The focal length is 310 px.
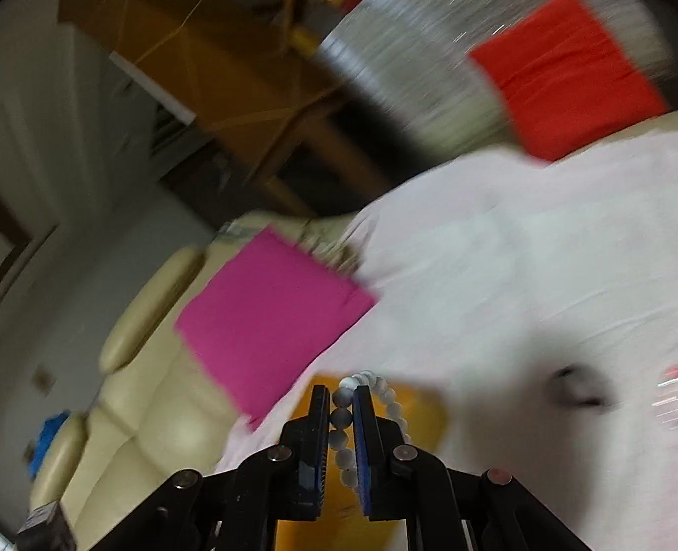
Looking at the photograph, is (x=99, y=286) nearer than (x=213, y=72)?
No

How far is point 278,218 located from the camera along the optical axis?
3.764 feet

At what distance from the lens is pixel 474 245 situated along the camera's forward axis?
470mm

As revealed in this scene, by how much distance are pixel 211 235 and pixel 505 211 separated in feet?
14.41

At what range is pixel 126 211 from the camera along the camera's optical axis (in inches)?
138.13

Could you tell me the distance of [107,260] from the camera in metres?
3.16

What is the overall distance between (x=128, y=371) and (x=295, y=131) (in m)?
0.91

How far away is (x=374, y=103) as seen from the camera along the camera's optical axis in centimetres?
93.3

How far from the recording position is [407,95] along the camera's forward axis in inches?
33.73

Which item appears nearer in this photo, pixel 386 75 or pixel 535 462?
pixel 535 462

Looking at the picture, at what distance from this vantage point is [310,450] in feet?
0.26

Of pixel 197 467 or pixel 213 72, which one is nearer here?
pixel 197 467

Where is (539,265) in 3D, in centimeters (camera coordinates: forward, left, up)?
(31.4, -24.1, 1.9)

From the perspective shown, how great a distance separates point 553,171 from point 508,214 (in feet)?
0.48

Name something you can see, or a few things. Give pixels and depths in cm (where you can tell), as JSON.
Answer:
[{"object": "white bead bracelet", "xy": [394, 406]}, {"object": "orange box", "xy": [426, 421], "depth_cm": 26.1}]

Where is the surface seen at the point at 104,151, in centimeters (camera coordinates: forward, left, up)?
(232.8, 243.1, 140.6)

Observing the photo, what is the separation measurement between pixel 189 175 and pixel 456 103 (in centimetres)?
446.9

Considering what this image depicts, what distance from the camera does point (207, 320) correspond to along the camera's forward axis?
0.67 meters
